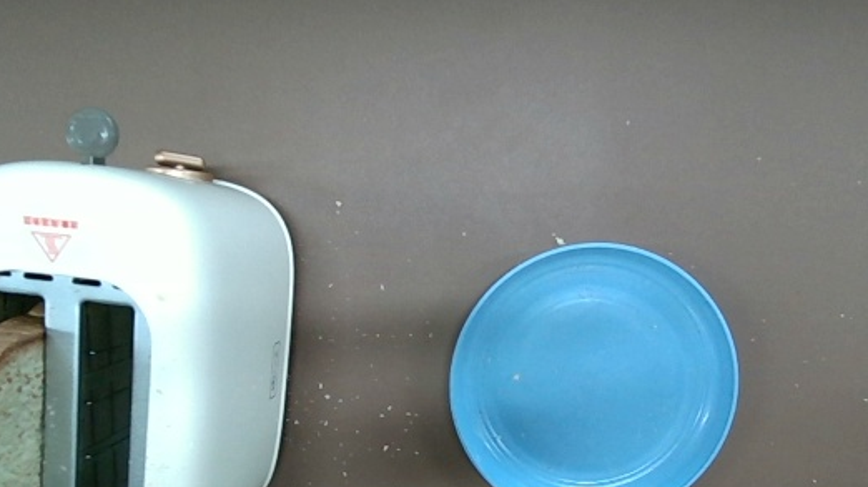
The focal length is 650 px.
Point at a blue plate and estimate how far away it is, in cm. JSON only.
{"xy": [594, 376], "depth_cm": 46.0}
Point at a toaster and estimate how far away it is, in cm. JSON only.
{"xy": [158, 268], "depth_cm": 29.0}
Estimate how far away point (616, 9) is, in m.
0.430
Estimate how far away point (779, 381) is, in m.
0.471
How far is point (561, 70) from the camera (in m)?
0.435
